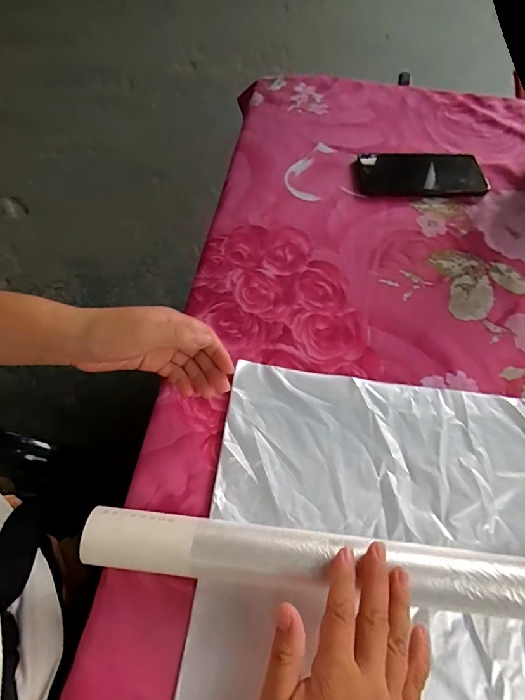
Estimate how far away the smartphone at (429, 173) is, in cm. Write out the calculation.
Edges: (352, 176), (484, 175)
Physical size across the view ≈ 17.5 cm
Apparent size = √((484 - 352)² + (176 - 175)²) = 132 px
Focal length ≈ 390 px
Depth = focal length · physical size / apparent size = 390 · 17.5 / 132 = 51.7 cm
